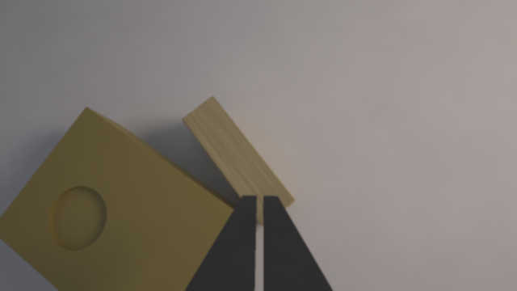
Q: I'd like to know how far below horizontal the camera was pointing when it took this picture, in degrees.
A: ~76°
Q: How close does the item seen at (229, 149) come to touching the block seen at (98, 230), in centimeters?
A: ~0.6 centimeters
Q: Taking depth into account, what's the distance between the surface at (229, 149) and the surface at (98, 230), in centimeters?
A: ~11.8 centimeters
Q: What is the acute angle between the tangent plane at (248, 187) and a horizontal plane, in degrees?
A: ~0°
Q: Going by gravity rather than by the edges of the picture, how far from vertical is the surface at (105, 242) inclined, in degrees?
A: ~90°
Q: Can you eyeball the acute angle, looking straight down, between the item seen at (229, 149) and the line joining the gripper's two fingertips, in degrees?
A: ~51°
